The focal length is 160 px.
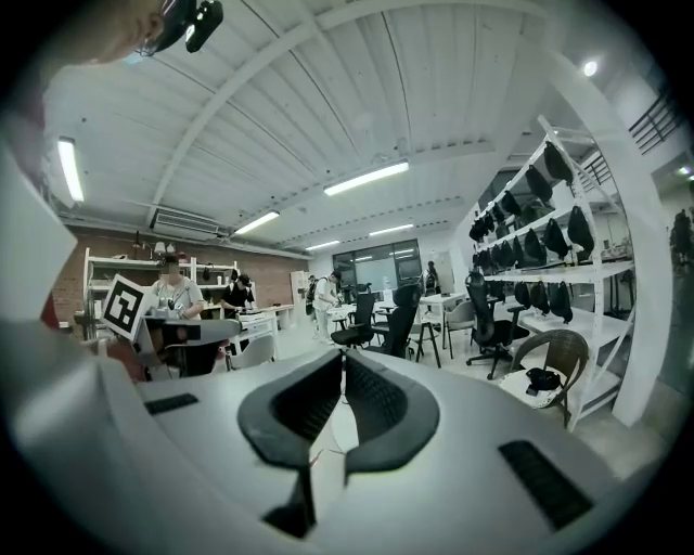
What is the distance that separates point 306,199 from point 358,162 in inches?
42.91

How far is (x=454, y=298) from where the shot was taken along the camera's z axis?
240.5 cm

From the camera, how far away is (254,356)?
1.265 m

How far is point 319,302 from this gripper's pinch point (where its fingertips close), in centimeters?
313.4

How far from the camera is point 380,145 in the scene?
5.902 ft

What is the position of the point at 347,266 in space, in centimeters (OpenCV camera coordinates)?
(1.9, -19.5, 493.2)

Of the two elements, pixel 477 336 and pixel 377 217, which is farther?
pixel 377 217

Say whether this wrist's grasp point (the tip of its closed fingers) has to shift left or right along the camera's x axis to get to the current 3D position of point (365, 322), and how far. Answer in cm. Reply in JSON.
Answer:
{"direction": "right", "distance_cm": 27.9}

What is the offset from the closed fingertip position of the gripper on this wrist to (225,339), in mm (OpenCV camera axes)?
(-161, 40, 79)

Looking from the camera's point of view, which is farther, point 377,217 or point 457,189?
point 377,217

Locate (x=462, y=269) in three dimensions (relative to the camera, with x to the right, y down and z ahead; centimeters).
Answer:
(343.2, -9.3, 426.7)

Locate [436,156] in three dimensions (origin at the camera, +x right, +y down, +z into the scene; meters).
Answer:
(1.234, -1.600, 1.808)

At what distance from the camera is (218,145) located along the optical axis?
132.6cm

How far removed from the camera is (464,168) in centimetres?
214.9

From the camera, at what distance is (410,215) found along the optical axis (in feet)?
12.360

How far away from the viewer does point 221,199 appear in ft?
7.772

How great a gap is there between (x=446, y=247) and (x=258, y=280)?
18.824ft

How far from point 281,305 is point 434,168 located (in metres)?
5.516

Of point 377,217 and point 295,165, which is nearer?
point 295,165

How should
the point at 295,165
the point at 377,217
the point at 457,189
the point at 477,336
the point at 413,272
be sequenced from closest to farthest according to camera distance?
the point at 477,336
the point at 295,165
the point at 457,189
the point at 377,217
the point at 413,272

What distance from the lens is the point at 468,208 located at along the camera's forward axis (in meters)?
3.399

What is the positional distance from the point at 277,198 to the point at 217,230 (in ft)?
5.197

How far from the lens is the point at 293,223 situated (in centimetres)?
395.5

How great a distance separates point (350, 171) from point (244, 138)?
1.550 metres

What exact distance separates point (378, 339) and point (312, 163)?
10.255 feet

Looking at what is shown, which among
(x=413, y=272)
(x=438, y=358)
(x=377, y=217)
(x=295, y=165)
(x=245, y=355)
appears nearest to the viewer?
(x=245, y=355)

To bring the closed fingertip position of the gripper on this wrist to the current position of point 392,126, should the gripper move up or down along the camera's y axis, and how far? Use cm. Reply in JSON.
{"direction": "up", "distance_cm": 175.3}
